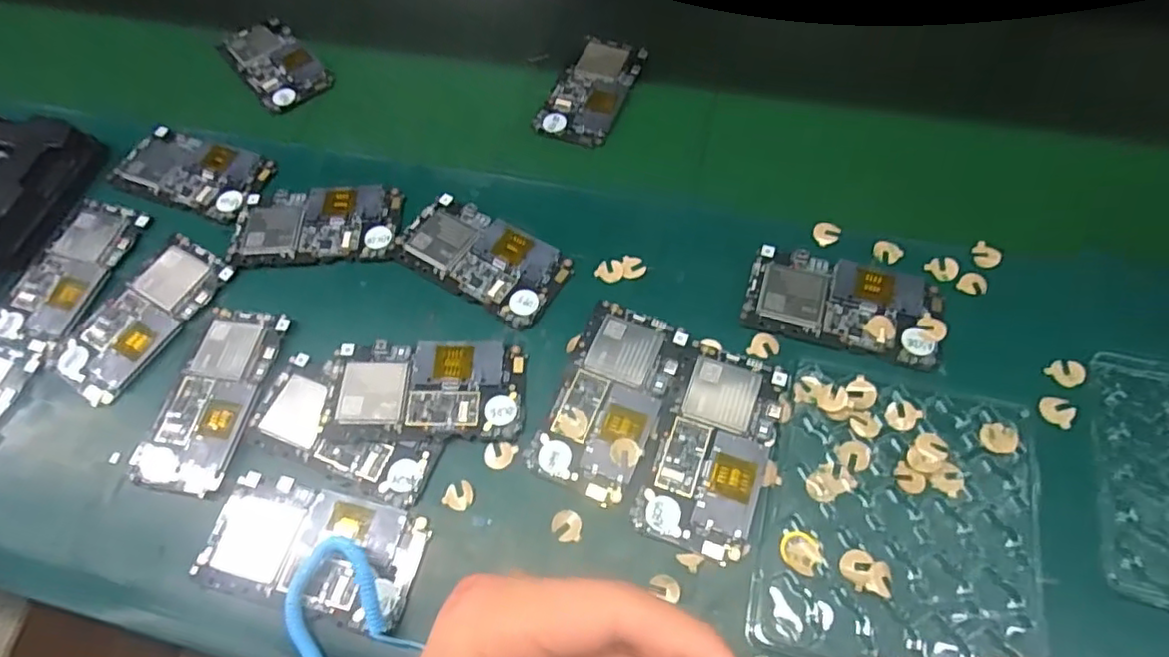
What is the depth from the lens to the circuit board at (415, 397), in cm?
40.1
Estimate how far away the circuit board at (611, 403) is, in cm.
39.6
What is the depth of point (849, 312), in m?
0.414
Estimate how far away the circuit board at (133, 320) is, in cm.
44.4
